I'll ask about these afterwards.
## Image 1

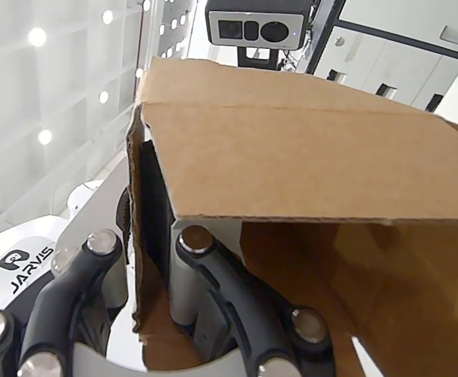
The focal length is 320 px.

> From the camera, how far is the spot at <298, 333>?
About 0.07 m.
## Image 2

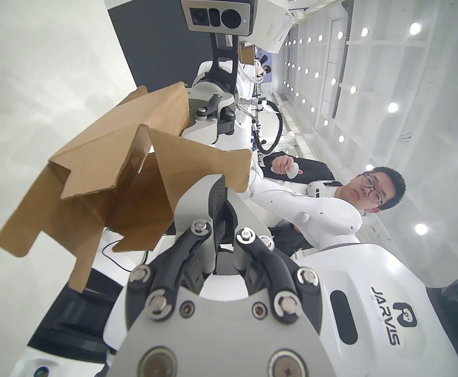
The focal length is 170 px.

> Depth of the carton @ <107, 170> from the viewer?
About 0.08 m.
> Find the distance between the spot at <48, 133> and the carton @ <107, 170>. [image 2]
About 0.34 m.
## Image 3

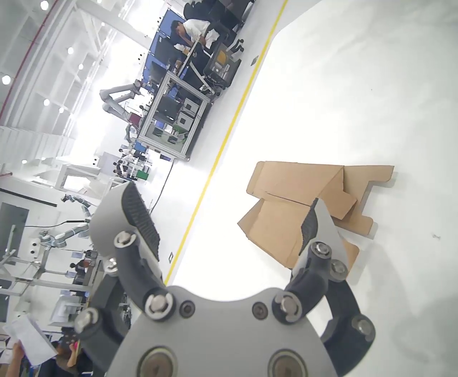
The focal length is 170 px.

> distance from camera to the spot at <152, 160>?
About 6.24 m.
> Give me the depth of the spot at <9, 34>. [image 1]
About 3.42 m.
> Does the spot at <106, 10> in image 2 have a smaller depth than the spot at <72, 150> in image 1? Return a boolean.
True
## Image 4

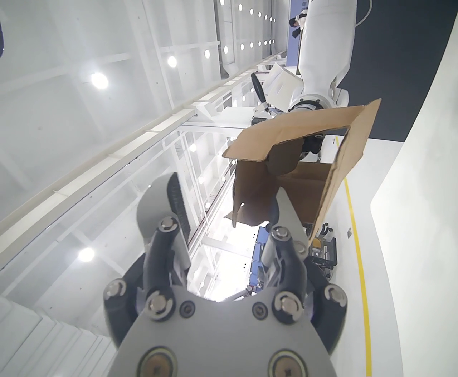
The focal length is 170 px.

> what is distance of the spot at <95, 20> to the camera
About 3.50 m.
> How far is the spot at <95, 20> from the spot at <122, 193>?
About 4.36 m.
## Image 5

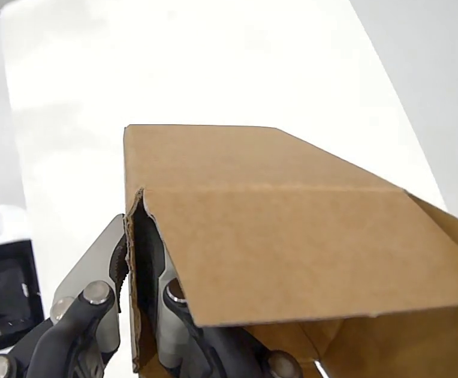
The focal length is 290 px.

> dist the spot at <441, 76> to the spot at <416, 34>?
About 0.20 m.
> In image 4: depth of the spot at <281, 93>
About 1.05 m.
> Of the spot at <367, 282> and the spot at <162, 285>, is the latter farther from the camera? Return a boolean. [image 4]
False
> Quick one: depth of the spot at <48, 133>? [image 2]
About 0.28 m.
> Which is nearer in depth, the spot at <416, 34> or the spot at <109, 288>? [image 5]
The spot at <109, 288>.
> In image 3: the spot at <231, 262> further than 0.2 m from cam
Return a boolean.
True
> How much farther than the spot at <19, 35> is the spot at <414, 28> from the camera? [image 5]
About 0.84 m.
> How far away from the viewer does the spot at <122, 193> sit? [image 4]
About 5.20 m.
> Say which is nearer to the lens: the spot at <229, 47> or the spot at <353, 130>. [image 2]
The spot at <229, 47>.
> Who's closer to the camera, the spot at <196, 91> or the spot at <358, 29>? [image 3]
The spot at <358, 29>.
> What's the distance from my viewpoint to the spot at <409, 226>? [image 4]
About 0.39 m.
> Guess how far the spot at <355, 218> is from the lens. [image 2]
About 0.40 m.
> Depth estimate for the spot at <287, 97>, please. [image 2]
About 7.55 m.
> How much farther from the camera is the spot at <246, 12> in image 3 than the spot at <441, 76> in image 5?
2.14 m.
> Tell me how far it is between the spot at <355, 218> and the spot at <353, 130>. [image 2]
About 6.01 m.
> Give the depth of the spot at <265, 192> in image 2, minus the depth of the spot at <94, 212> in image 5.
0.07 m.
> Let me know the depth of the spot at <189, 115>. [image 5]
About 0.47 m.
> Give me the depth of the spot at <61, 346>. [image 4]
About 3.55 m.
